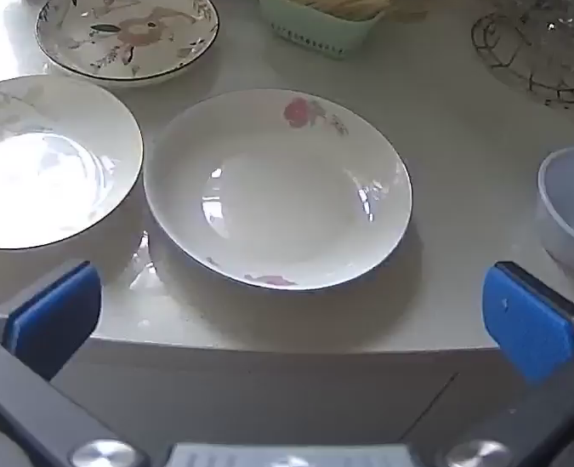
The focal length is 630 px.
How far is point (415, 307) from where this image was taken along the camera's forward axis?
0.466m

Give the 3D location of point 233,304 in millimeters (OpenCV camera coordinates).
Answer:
(-37, 50, 448)

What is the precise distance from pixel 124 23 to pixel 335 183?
0.290 meters

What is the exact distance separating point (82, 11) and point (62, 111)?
0.536 ft

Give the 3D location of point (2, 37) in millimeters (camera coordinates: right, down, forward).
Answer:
(-298, -194, 596)

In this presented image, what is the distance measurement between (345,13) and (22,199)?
1.170 ft

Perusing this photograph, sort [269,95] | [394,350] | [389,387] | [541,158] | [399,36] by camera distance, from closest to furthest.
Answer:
[394,350] → [389,387] → [269,95] → [541,158] → [399,36]

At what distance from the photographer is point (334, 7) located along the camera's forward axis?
605mm

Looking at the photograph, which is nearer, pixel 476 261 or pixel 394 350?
pixel 394 350

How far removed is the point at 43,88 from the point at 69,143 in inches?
2.17

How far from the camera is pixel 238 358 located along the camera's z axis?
0.434 meters

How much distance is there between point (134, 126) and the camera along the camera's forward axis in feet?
1.613

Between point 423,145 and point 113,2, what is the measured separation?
0.358 meters

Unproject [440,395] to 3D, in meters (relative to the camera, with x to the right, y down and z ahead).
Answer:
(0.126, 0.139, 0.514)

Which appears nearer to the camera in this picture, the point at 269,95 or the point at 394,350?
the point at 394,350

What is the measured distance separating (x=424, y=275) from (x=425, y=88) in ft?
0.756

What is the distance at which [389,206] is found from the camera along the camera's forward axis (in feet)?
1.613

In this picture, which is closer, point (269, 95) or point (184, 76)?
point (269, 95)

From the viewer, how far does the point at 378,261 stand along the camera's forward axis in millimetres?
447

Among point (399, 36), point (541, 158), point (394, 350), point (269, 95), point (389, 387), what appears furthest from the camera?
point (399, 36)

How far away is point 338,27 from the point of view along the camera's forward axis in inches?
22.86

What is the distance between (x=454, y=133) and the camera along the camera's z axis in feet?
1.946

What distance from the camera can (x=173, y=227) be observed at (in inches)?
17.89
